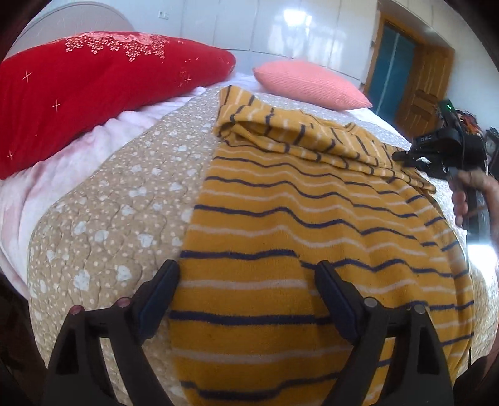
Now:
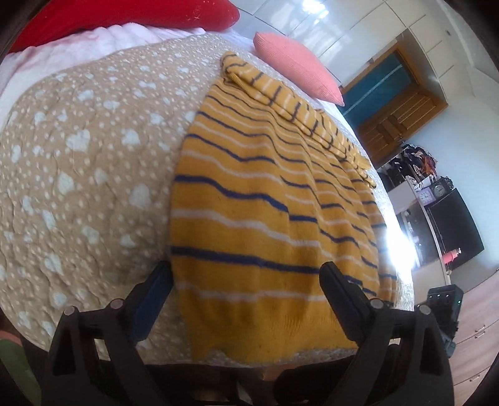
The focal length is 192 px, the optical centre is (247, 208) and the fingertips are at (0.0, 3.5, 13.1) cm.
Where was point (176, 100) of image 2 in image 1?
[169, 200]
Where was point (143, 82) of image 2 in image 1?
[133, 190]
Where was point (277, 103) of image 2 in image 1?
[296, 145]
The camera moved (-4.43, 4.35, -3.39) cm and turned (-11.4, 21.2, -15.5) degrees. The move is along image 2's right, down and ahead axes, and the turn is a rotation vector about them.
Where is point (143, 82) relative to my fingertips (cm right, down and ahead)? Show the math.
In image 1: (133, 190)
Lens distortion: too large to triangulate
Estimated depth ≈ 13.6 cm
Right of the camera ≈ -10.1 cm
Down from the camera ≈ -12.3 cm
From the fingertips = (right, down, depth) − fingertips = (-10.1, -12.3, 13.6) − (0.0, 3.5, 13.1) = (-10.1, -15.8, 0.5) cm
Would the fingertips close on that exact spot? no
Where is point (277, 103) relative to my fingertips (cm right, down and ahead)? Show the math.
In image 1: (296, 145)
Lens distortion: significant, but it mostly cancels in the depth
Without the rotation = (296, 145) rotated by (11.4, -21.2, 15.5) degrees = (246, 110)
Disparity in x = 246 − 277 = -31 px
Pixels from centre = 246 − 247 = -1 px
Depth = (focal length × move right − pixels from centre × move ahead) / disparity = (192 × (-4.43) − (-1) × (-3.39)) / (-31) = (-850.56 − 3.39) / (-31) = -853.95 / (-31) = 27.5 cm
Right of the camera ≈ 4.9 cm
Down from the camera ≈ -17.1 cm
From the fingertips = (right, down, depth) − fingertips = (4.9, -17.1, 27.5) − (0.0, 3.5, 13.1) = (4.9, -20.6, 14.4) cm
Would the fingertips close on that exact spot? no
